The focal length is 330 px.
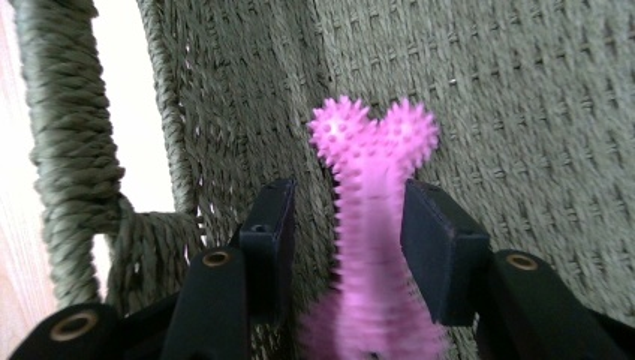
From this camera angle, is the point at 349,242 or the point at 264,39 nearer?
the point at 349,242

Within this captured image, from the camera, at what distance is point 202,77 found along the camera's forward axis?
0.496 ft

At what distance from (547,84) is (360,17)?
0.10m

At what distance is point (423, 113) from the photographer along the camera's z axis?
0.16 metres

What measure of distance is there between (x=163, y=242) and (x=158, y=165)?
0.388 feet

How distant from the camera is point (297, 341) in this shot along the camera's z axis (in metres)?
0.17

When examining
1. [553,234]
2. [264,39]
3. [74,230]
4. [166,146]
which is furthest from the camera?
[264,39]

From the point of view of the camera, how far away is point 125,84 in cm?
19.7

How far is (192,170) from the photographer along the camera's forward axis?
0.12 metres

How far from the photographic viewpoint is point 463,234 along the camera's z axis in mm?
69

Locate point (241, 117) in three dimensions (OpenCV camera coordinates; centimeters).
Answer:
(-4.1, -3.5, 18.0)

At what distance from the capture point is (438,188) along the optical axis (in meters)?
0.09

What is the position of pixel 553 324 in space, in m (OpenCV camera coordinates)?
(0.037, 0.023, 0.051)

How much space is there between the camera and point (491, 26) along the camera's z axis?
0.535 ft

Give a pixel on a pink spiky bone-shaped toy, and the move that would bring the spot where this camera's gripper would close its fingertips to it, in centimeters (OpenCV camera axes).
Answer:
[373,159], offset (1.8, -1.8, 4.0)

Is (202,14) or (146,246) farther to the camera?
(202,14)

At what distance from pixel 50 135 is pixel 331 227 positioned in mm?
128

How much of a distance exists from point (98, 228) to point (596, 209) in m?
0.20
